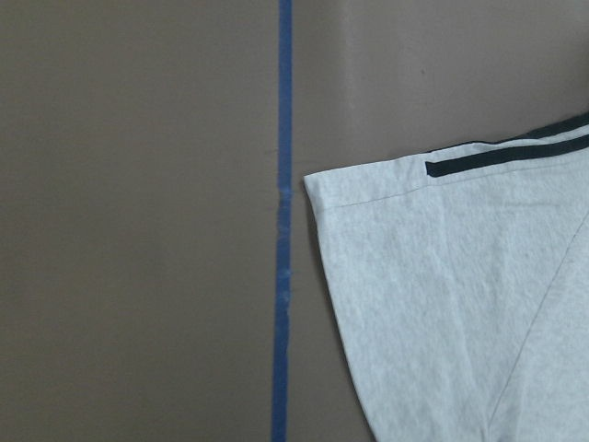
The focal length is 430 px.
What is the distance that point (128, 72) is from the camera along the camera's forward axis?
0.910 feet

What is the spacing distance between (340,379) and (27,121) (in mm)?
254

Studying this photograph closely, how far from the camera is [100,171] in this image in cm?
26.1

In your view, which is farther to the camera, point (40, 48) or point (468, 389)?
point (468, 389)

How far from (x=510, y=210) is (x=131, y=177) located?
29.7 centimetres

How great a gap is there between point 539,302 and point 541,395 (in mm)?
72

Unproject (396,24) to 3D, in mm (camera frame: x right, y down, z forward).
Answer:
(84, -165, 355)

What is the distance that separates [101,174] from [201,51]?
110mm

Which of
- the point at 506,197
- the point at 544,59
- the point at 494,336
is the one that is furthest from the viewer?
the point at 544,59

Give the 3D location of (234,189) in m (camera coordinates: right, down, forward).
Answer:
(-0.041, -0.023, 0.286)

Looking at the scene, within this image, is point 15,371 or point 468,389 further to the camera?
point 468,389

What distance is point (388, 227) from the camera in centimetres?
31.7

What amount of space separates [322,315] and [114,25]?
0.236m

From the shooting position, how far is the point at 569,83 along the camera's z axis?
1.352ft

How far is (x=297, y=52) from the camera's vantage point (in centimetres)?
32.0

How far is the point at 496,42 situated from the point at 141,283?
366 millimetres

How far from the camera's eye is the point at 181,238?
0.270 metres

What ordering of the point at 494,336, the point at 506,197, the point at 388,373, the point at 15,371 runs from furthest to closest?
the point at 506,197 → the point at 494,336 → the point at 388,373 → the point at 15,371

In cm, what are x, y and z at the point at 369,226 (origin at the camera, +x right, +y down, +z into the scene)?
(5.4, 0.3, 31.3)

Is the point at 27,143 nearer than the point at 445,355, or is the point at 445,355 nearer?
the point at 27,143

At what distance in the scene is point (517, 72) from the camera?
1.285 ft

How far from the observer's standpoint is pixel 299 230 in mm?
296

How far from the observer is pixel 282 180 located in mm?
298
